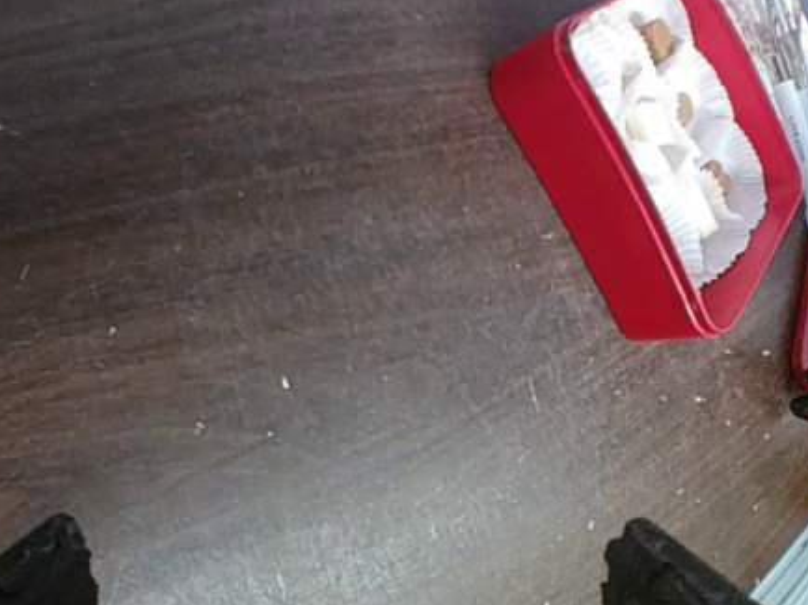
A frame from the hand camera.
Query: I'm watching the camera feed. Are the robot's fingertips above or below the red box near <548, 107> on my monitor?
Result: below
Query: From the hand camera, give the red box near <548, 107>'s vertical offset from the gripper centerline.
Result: up by 1.0 inches
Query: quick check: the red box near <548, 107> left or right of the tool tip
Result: right
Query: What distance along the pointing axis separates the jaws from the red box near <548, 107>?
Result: approximately 9.0 inches
